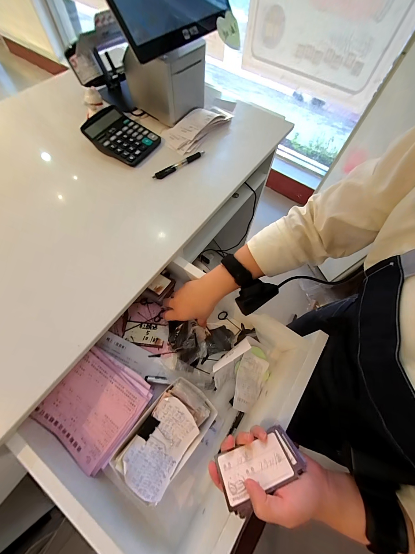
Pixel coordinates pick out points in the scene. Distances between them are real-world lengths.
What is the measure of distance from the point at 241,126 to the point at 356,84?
99.2cm

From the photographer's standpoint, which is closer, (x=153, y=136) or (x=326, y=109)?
(x=153, y=136)

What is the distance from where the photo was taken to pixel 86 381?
1.226 feet

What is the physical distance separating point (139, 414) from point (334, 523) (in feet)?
0.938

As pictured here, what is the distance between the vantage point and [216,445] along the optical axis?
375 millimetres

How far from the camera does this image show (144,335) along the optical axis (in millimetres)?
457

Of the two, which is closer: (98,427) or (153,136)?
(98,427)

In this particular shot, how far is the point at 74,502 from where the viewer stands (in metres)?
0.284

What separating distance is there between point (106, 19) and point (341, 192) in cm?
56.4

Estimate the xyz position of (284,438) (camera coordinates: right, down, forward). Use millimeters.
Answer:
(105, 218, 292)

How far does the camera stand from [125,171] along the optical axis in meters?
0.489

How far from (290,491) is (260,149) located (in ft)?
2.286

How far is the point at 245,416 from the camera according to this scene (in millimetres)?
390

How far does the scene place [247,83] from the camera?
2.156m

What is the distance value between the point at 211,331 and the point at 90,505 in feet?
1.011

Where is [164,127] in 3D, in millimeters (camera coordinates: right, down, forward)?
(-111, -385, 556)

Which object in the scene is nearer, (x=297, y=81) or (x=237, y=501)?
(x=237, y=501)

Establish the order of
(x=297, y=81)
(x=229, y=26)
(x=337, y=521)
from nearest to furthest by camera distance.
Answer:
(x=337, y=521) → (x=229, y=26) → (x=297, y=81)

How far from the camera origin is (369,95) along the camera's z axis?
1.127 meters

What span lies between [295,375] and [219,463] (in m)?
0.184

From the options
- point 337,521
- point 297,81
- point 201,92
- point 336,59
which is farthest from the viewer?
point 297,81

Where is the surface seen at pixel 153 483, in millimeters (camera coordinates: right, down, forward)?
(-79, 300, 314)

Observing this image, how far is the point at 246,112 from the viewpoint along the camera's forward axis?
57.2 centimetres
